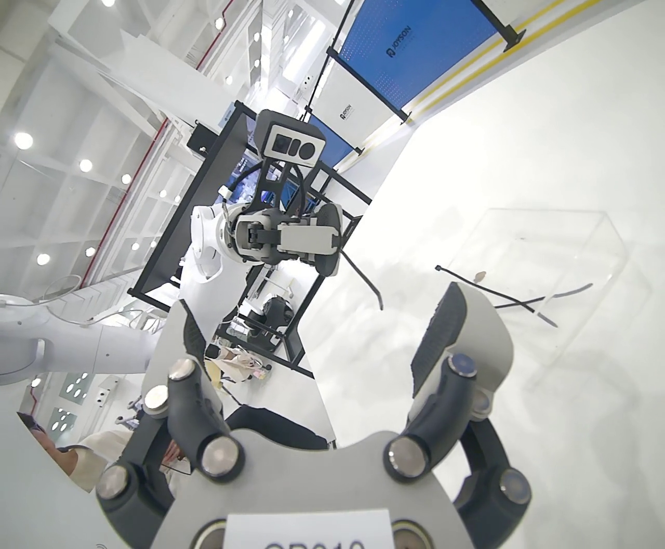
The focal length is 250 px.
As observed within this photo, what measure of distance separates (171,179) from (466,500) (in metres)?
4.939

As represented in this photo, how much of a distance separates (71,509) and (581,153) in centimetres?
67.2

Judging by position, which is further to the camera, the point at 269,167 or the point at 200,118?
the point at 200,118

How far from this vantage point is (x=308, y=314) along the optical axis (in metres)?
0.607

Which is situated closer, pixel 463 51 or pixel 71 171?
pixel 463 51

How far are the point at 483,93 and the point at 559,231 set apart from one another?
0.354 metres

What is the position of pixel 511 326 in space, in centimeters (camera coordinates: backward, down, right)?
(-20.0, 4.4, 15.1)

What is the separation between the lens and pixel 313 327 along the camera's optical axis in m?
0.544

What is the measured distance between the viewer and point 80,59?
2069 mm

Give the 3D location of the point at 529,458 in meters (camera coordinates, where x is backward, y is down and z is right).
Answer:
(-0.149, 0.116, 0.127)

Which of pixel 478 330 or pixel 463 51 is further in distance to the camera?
pixel 463 51

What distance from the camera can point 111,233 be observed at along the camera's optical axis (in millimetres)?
3771

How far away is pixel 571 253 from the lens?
18.6 cm

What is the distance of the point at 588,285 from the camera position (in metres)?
0.166

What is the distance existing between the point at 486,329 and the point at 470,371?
0.052ft

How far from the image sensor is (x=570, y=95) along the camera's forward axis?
252mm

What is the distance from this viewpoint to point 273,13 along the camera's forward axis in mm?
3736
